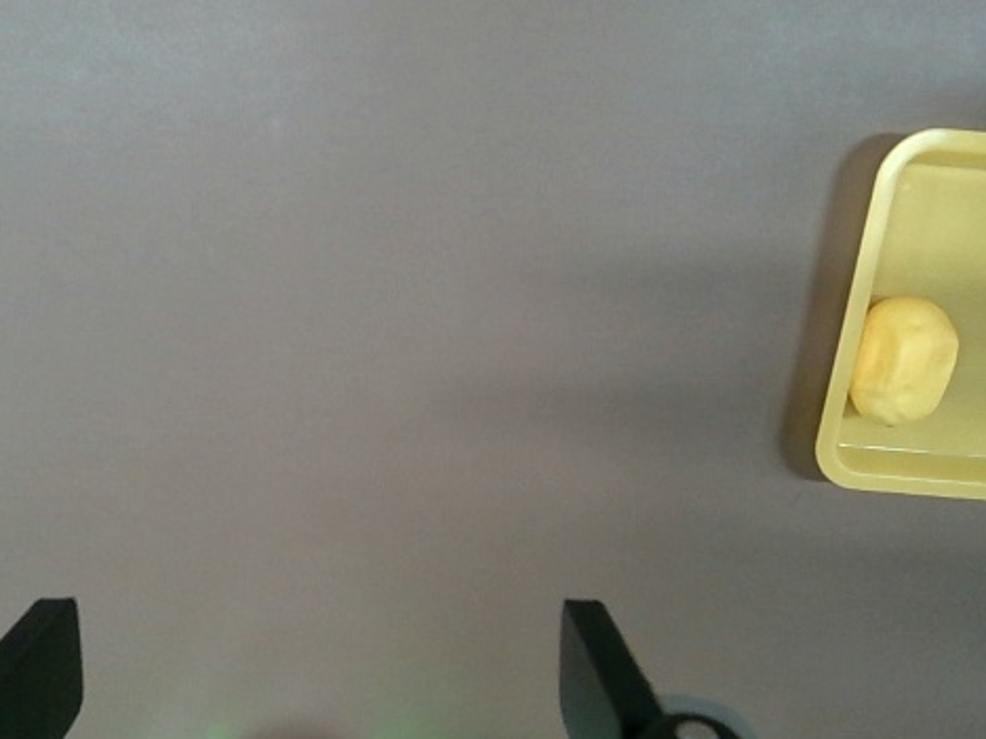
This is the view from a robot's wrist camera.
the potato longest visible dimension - 9 centimeters.
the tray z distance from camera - 61 centimeters.
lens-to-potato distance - 56 centimeters.
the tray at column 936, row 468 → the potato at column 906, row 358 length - 11 centimeters.
